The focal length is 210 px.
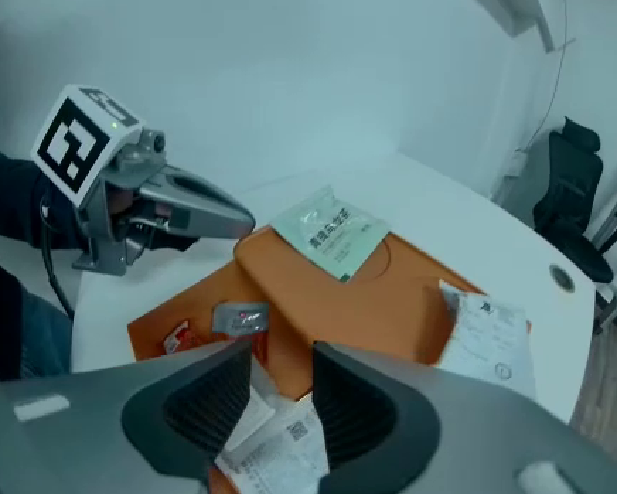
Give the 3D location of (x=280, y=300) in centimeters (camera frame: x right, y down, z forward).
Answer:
(-2.2, 4.4, 17.2)

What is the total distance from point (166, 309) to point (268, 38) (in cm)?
41.8

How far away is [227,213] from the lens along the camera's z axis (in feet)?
0.574

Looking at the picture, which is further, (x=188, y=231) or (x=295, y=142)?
(x=295, y=142)

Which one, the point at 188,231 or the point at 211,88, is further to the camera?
the point at 211,88

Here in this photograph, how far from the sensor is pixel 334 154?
49.2 cm

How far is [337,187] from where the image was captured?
439 mm

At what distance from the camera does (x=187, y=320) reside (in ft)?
0.648

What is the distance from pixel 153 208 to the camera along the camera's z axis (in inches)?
5.68

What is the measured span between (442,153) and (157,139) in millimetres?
987

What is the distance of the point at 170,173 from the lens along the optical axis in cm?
16.9

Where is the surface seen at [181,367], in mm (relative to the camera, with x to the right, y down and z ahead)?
(-44, 43, 63)

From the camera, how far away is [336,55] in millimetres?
335

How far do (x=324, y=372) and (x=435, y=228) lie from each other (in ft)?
1.162

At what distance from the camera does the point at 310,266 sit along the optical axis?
19.6cm

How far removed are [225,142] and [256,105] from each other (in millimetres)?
87

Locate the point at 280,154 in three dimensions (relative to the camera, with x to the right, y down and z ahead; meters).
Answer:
(-0.055, -0.190, 0.416)

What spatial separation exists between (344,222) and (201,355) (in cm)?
18.3

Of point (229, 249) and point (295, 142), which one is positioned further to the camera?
point (295, 142)

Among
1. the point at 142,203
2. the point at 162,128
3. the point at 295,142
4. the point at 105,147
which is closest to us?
the point at 105,147

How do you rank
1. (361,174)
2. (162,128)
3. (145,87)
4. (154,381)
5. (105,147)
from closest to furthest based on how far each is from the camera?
(154,381) → (105,147) → (145,87) → (162,128) → (361,174)

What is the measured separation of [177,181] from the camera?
0.173m

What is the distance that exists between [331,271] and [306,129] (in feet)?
1.130
